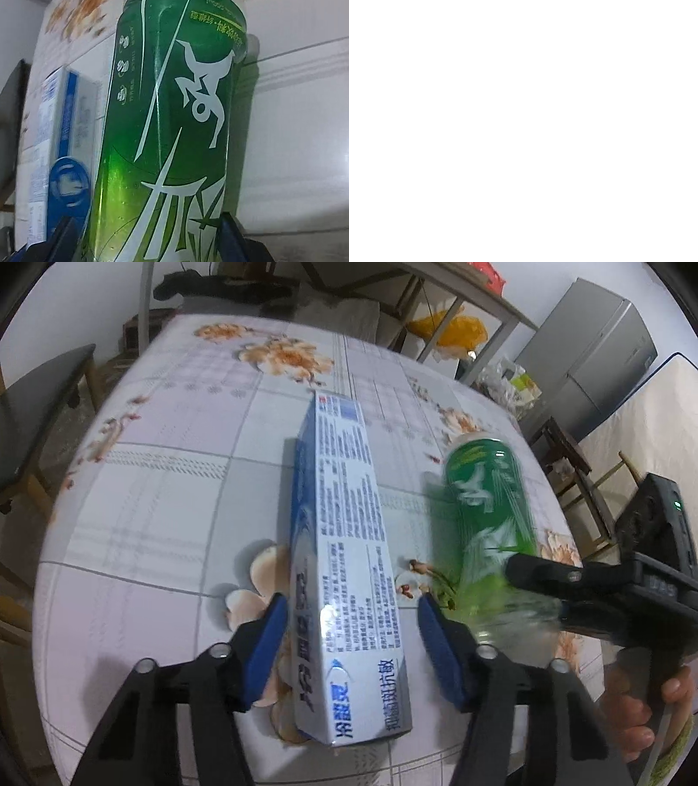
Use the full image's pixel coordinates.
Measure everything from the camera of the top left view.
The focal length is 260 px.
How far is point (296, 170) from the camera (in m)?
0.108
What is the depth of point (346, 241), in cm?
8.4
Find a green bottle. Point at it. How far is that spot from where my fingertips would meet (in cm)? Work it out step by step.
Where the fingertips would meet: pixel (150, 227), depth: about 12.9 cm
Green bottle: pixel (168, 140), depth: about 10.0 cm
Ahead = object depth - fingertip depth = 10.0 - 12.9 = -2.9 cm
Right of the fingertips: about 0.6 cm
Down from the fingertips: about -4.3 cm
Straight-line distance = sqrt(ahead^2 + right^2 + down^2) = sqrt((-2.9)^2 + 0.6^2 + (-4.3)^2) = 5.2 cm
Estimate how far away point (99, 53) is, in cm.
25.4
